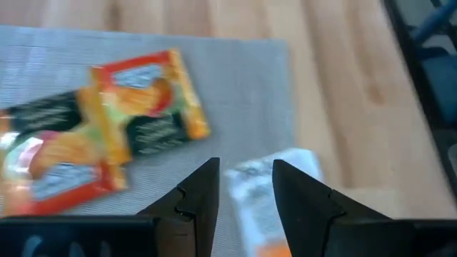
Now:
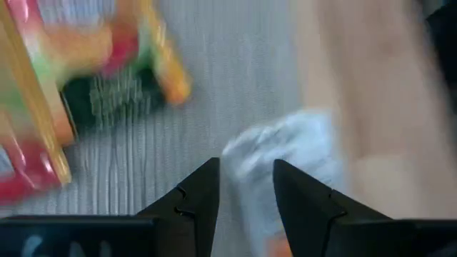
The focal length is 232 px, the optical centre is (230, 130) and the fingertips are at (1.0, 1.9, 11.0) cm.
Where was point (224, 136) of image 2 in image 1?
[231, 164]
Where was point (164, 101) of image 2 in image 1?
[191, 136]
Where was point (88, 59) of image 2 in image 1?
[141, 108]
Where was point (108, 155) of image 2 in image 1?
[152, 173]
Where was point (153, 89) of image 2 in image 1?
[183, 128]
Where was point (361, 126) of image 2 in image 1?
[351, 161]
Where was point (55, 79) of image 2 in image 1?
[120, 121]
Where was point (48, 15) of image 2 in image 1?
[119, 80]
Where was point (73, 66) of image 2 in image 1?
[132, 113]
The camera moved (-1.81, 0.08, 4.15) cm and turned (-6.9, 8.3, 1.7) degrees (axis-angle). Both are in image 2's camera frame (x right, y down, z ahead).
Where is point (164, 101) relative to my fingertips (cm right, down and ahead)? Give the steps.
Same point in image 1: (191, 136)
Lens distortion: small, but there's too little parallax to triangulate reliably
Depth ≈ 11.5 cm
Right of the camera = (x - centre x) × depth / focal length = (164 - 230) × 11.5 / 232 = -3.3 cm
Down from the camera = (y - centre y) × depth / focal length = (101 - 130) × 11.5 / 232 = -1.4 cm
Offset = (right, down, depth) - fingertips = (-3.3, -1.4, 11.5) - (1.0, 1.9, 11.0) = (-4.3, -3.3, 0.5) cm
Would closing now pinch that exact spot? no
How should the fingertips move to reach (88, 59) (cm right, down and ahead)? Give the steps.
Same point in image 1: (141, 108)
Lens distortion: small
Corrected for the turn = (141, 108) rotated by (6.9, -8.3, -1.7) degrees = (97, 80)
Disparity in y = 80 - 59 = 21 px
Pixels from centre = 80 - 130 = -50 px
Depth = (focal length × move down - pixels from centre × move ahead) / disparity = (232 × 0.08 - (-50) × 4.15) / 21 = (18.56 - (-207.5)) / 21 = 226.06 / 21 = 10.8 cm
Right of the camera = (x - centre x) × depth / focal length = (88 - 230) × 10.8 / 232 = -6.6 cm
Down from the camera = (y - centre y) × depth / focal length = (59 - 130) × 10.8 / 232 = -3.3 cm
Offset = (right, down, depth) - fingertips = (-6.6, -3.3, 10.8) - (1.0, 1.9, 11.0) = (-7.6, -5.2, -0.2) cm
Would closing now pinch that exact spot? no
